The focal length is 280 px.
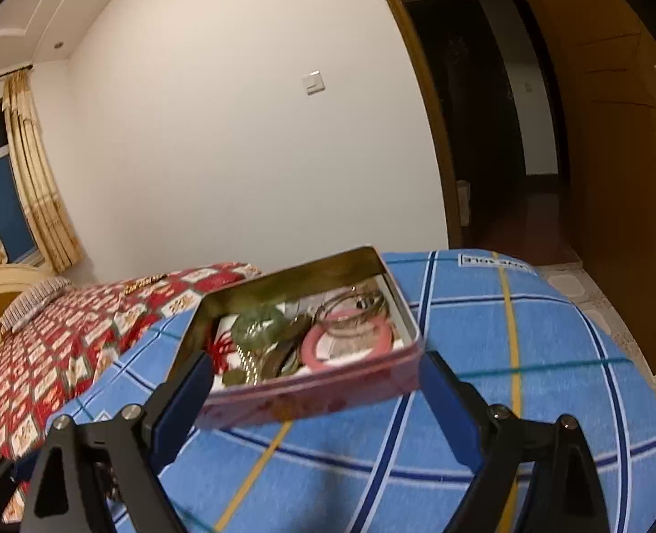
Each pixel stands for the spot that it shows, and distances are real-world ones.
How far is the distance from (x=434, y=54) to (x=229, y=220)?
232.5cm

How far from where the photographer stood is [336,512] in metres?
0.109

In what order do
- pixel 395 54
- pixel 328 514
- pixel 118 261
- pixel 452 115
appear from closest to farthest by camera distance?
pixel 328 514 → pixel 395 54 → pixel 118 261 → pixel 452 115

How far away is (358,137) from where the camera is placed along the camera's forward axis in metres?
1.117

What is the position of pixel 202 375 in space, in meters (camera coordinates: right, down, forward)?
(-0.047, 0.041, 0.091)

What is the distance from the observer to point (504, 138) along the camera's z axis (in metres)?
2.072

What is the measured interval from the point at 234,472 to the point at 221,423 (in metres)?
0.043

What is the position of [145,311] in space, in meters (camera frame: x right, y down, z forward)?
(-0.330, 0.079, 0.423)

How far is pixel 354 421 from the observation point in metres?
0.167

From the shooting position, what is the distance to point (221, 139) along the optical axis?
125.6 cm

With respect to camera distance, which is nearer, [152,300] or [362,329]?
[362,329]

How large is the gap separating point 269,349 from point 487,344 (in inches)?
7.19

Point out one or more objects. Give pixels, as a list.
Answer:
- wooden wardrobe (617, 195)

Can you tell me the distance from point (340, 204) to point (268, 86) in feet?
2.210

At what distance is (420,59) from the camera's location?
864 millimetres

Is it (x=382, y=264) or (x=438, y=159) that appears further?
(x=438, y=159)

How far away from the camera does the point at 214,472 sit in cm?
14.6

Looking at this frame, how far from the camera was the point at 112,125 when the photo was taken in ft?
4.332
